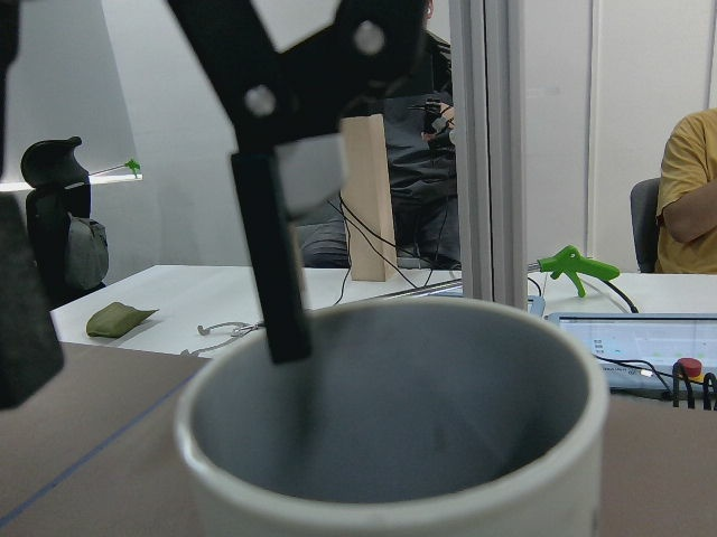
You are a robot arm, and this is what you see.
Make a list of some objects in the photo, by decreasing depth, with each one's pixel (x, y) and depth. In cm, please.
black office chair: [643, 197], 147.2 cm
wooden block: [365, 192], 122.3 cm
green pouch: [117, 319], 113.8 cm
display monitor: [658, 340], 79.5 cm
red emergency stop button: [692, 367], 67.4 cm
white cup: [422, 416], 14.2 cm

